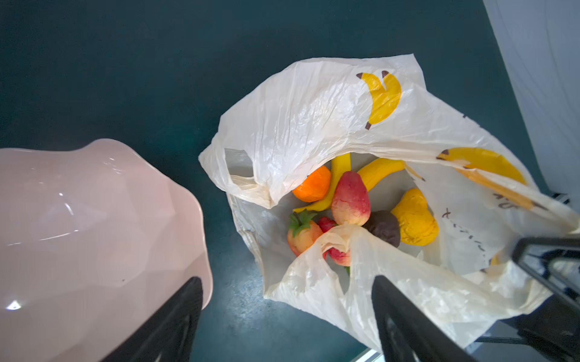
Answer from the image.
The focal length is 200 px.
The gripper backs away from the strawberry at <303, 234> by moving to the left.
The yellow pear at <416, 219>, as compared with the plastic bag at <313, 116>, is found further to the right in the image.
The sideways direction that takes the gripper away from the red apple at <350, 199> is left.
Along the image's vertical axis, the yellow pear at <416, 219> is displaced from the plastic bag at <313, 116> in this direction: down.
